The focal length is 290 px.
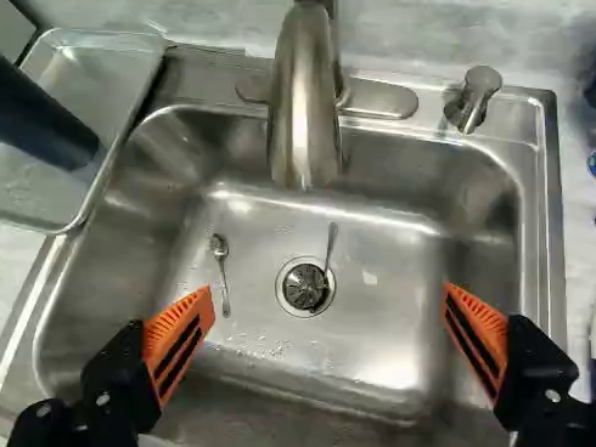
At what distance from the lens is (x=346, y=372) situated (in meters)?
0.46

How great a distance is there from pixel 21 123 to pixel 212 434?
1.326 feet

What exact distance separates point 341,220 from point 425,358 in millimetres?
270

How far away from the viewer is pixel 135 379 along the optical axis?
0.382ft

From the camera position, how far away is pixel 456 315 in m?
0.15

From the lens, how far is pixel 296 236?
560mm

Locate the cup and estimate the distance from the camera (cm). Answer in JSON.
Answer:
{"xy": [15, 105], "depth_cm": 32.9}

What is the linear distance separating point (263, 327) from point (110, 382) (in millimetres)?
428

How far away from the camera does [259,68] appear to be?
0.44m

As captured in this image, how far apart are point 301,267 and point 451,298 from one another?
39.5 cm

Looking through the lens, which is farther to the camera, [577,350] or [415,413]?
[415,413]

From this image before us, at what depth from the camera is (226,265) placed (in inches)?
22.43

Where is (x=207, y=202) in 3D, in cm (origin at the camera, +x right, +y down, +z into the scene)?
(-17.9, -4.2, 59.5)

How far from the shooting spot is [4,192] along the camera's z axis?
441 millimetres

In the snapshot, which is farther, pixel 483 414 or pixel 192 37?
pixel 192 37

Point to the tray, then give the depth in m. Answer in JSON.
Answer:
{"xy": [113, 80], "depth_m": 0.475}

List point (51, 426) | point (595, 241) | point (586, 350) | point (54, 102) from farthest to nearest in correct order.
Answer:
1. point (54, 102)
2. point (595, 241)
3. point (586, 350)
4. point (51, 426)

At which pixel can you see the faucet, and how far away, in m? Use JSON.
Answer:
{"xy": [303, 105], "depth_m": 0.173}

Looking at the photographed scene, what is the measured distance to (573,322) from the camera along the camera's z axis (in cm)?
27.8

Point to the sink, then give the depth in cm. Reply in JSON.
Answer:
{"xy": [387, 262], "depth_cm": 51.1}

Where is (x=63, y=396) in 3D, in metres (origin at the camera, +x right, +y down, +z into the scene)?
(-0.267, 0.198, 0.349)
